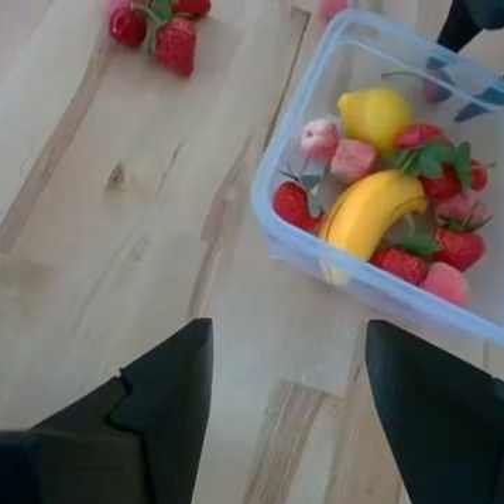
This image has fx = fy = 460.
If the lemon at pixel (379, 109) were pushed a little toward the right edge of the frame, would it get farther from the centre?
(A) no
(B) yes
B
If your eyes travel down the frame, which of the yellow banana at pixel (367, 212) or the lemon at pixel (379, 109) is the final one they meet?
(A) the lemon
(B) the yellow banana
B
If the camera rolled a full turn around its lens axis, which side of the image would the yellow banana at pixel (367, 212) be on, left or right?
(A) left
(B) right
B
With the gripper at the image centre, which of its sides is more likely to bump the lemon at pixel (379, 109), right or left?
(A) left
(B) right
B
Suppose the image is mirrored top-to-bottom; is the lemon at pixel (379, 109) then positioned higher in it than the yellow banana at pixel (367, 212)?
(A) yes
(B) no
B
